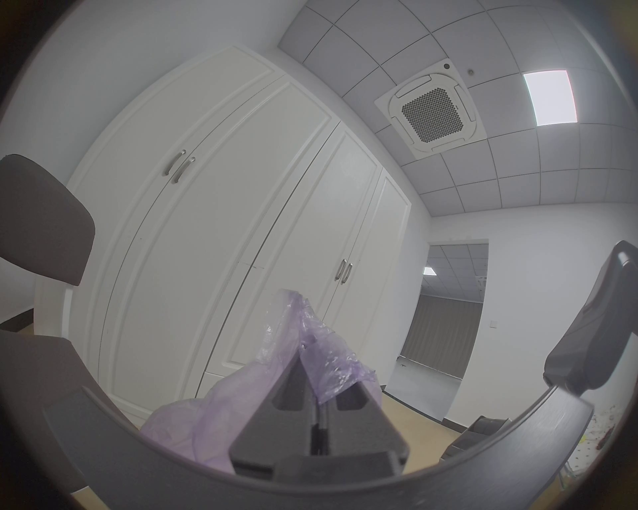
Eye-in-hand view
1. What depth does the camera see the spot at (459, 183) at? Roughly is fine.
70 inches
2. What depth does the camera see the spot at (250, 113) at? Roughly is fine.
22 inches
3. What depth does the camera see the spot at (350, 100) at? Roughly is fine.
60 inches
